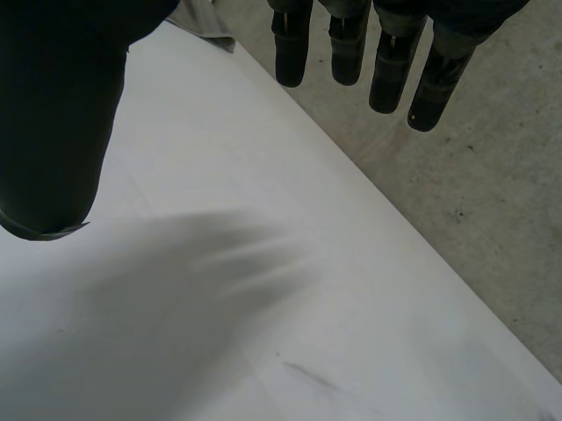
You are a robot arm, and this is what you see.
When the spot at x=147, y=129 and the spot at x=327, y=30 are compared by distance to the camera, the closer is the spot at x=147, y=129.
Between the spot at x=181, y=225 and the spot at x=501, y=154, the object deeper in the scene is the spot at x=501, y=154.
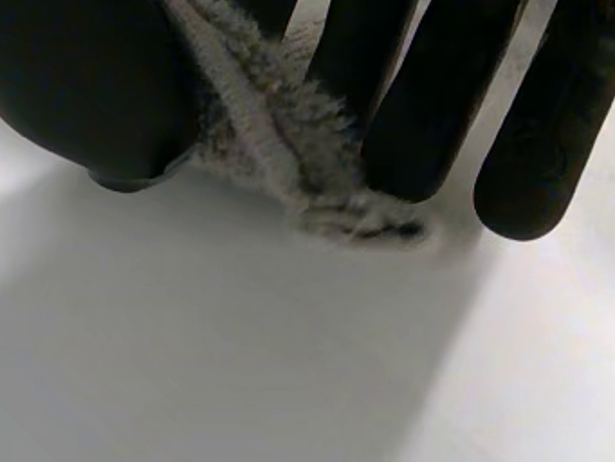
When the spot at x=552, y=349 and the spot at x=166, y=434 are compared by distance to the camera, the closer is the spot at x=166, y=434.
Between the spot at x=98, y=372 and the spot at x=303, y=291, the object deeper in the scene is the spot at x=303, y=291.
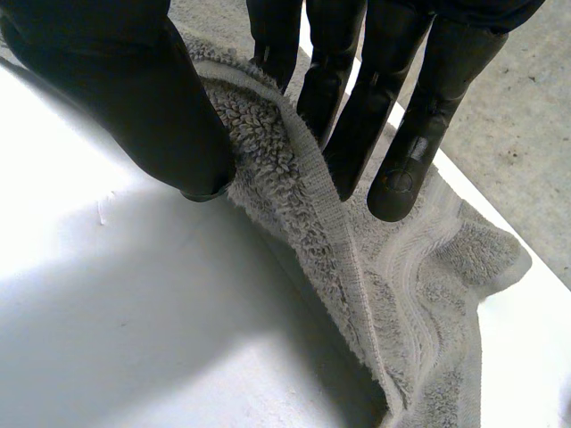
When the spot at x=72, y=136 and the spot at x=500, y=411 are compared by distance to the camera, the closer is the spot at x=72, y=136.
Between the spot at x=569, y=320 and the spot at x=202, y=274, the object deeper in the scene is the spot at x=569, y=320.
